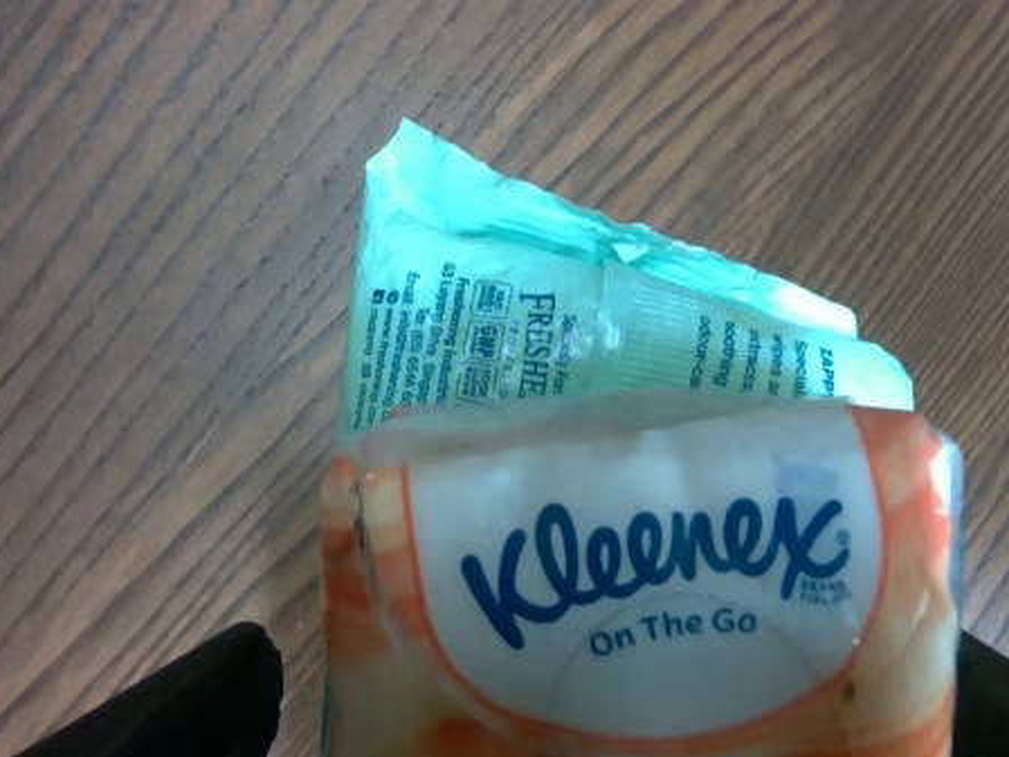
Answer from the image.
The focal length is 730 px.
Give me the width of the small white label at (655, 562), please.
a) 0.024 m
b) 0.006 m
c) 0.012 m
d) 0.047 m
a
Do you think the small white label at (655, 562) or the teal packet at (524, 299) is closer to the camera?
a) the teal packet
b) the small white label
b
I'm curious how long the small white label at (655, 562) is.
a) 0.078 m
b) 0.036 m
b
I'm wondering how far the teal packet at (524, 299) is from the small white label at (655, 562).
a) 0.009 m
b) 0.038 m
c) 0.019 m
b
